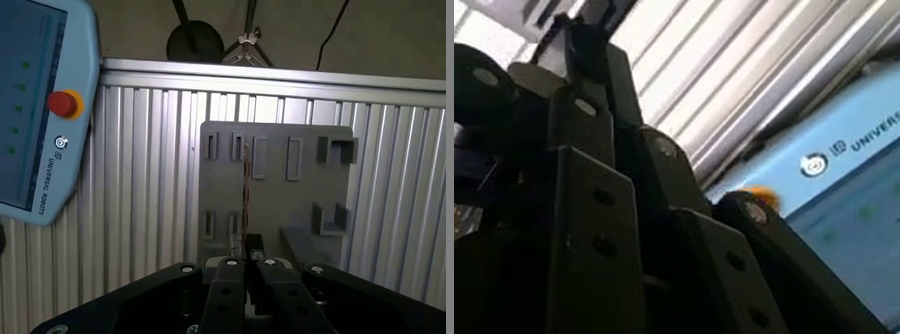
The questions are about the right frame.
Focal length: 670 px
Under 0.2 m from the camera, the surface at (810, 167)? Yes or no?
no
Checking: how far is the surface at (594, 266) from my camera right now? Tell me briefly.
0.080 m or so.
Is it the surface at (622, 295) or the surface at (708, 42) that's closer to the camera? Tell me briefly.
The nearer one is the surface at (622, 295).
